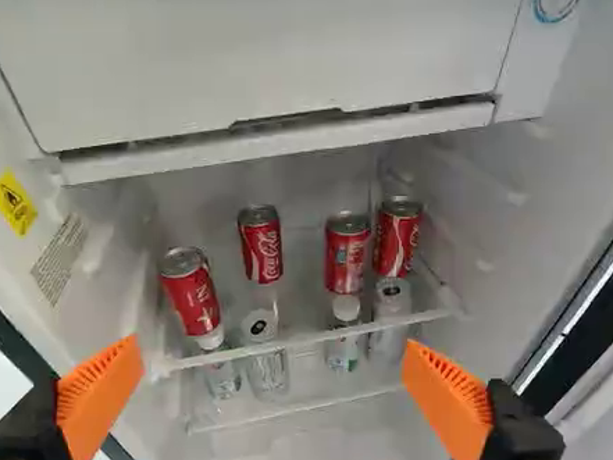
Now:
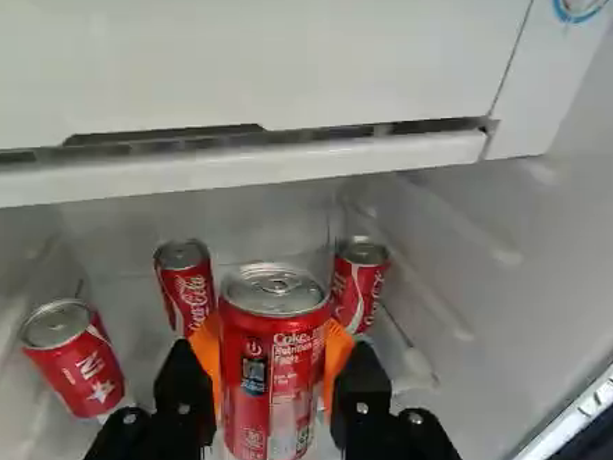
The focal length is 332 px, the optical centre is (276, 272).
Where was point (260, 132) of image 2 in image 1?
[334, 113]
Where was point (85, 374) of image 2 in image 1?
[199, 299]
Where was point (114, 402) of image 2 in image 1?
[213, 326]
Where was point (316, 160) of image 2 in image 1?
[373, 129]
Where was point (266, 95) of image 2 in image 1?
[344, 89]
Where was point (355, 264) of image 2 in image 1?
[396, 217]
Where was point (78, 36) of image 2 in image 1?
[246, 65]
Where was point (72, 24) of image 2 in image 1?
[244, 58]
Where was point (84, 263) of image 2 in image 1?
[170, 231]
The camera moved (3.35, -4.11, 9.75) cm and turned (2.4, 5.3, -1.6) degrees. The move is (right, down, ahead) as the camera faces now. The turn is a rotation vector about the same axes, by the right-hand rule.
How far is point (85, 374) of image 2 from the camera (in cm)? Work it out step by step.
In image 1: (199, 299)
Lens distortion: small
Without the rotation = (199, 299) rotated by (-2.4, -5.3, 1.6) degrees = (164, 311)
Parallax in x = 164 - 85 = 79 px
Pixels from centre = 164 - 276 = -112 px
Depth = (focal length · move right - pixels from centre · move ahead) / parallax = (332 · 3.35 - (-112) · 9.75) / 79 = (1112.2 - (-1092)) / 79 = 2204.2 / 79 = 27.9 cm
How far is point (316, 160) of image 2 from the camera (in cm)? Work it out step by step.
In image 1: (373, 129)
Lens distortion: small
Without the rotation = (373, 129) rotated by (-2.4, -5.3, 1.6) degrees = (343, 150)
Parallax in x = 343 - 316 = 27 px
Pixels from centre = 343 - 276 = 67 px
Depth = (focal length · move right - pixels from centre · move ahead) / parallax = (332 · 3.35 - 67 · 9.75) / 27 = (1112.2 - 653.25) / 27 = 458.95 / 27 = 17.0 cm
